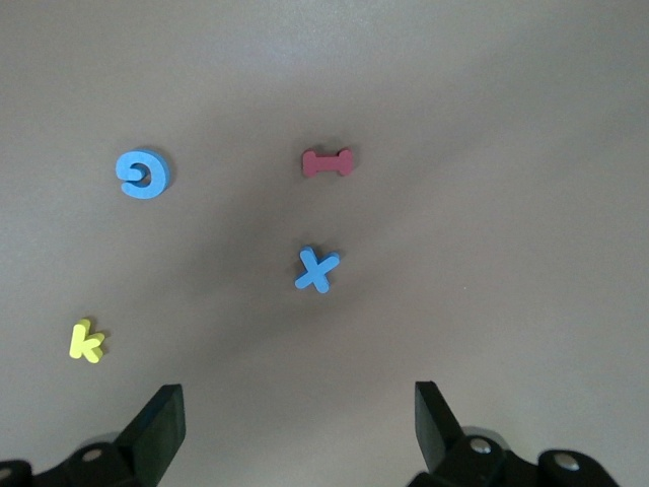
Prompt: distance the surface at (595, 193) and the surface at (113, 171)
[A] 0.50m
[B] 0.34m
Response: B

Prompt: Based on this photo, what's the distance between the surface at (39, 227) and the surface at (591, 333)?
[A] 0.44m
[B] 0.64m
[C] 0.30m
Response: A

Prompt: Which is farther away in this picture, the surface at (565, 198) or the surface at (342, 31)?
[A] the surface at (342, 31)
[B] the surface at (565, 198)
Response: B

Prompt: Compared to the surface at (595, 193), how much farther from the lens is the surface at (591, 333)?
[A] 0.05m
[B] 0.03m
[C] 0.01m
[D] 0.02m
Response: A

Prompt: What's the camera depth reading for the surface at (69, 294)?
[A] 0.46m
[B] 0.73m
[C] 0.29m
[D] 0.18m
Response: C

